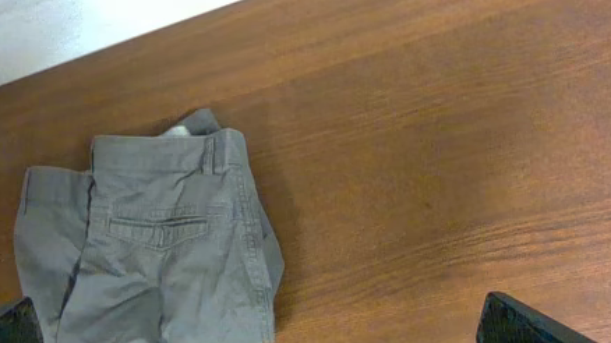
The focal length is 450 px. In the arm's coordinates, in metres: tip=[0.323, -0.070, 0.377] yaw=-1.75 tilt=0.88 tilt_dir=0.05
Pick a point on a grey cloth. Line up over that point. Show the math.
Grey cloth: pixel (148, 251)
Where the gripper would land: (364, 340)
Error right in the picture: about -0.219 m
Error up in the picture: about 0.087 m
Picture right, in the arm's axes = (cos(yaw), sin(yaw)) = (cos(-1.75), sin(-1.75)) = (-0.178, -0.984)
Picture up, in the arm's axes = (-sin(yaw), cos(yaw)) = (0.984, -0.178)
Move = error right * picture right + error up * picture up = -0.219 * (-0.178, -0.984) + 0.087 * (0.984, -0.178) = (0.125, 0.200) m
Goal = tip + move = (0.323, -0.070) + (0.125, 0.200) = (0.448, 0.130) m
Distance to move = sqrt(0.125^2 + 0.200^2) = 0.236 m
Lined up already (within 0.02 m)? 0.236 >= 0.02, so no
